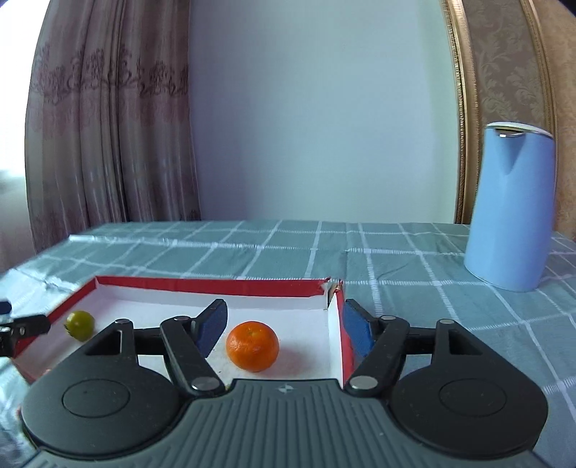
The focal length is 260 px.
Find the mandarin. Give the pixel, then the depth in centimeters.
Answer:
(253, 346), 19.7 centimeters

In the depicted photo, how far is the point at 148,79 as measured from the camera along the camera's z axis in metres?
0.991

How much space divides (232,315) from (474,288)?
12.36 inches

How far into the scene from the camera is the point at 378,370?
0.061 m

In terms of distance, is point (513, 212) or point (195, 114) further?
point (195, 114)

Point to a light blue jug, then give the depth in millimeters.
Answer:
(511,212), 265 millimeters

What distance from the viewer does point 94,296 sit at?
0.966ft

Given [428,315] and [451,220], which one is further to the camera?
[451,220]

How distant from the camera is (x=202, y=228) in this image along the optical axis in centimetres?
60.0

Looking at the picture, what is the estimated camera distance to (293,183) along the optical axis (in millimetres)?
1126

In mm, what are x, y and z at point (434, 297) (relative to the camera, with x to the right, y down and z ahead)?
(183, 71, 289)

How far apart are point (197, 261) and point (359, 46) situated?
0.972 m

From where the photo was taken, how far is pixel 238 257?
435mm

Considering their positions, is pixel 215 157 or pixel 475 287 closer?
pixel 475 287

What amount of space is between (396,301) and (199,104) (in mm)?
1303

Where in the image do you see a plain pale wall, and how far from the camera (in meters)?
(317, 108), 0.977 meters

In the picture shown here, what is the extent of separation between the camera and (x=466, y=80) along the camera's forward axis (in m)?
0.606

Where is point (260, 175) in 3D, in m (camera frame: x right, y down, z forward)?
(-0.110, -0.290, 1.182)

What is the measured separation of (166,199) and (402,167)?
106.8 cm

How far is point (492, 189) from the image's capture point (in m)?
0.293
